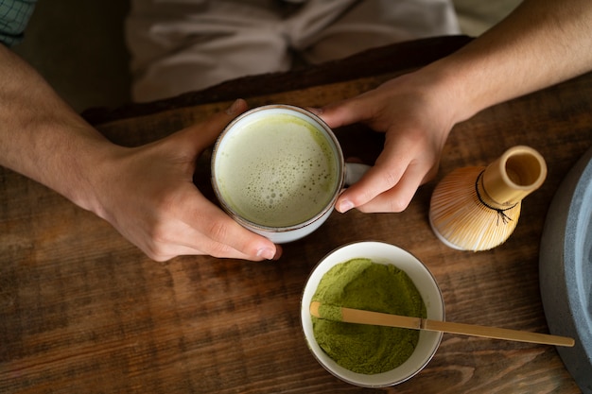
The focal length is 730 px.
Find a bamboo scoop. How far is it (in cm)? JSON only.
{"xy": [431, 324], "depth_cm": 46.9}
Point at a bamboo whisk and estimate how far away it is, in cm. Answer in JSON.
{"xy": [485, 199], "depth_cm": 46.7}
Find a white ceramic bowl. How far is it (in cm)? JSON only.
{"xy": [420, 283], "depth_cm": 48.9}
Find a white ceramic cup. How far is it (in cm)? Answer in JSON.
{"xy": [280, 171], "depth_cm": 48.2}
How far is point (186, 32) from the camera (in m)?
0.66
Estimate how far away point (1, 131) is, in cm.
53.2
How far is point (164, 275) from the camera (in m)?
0.52
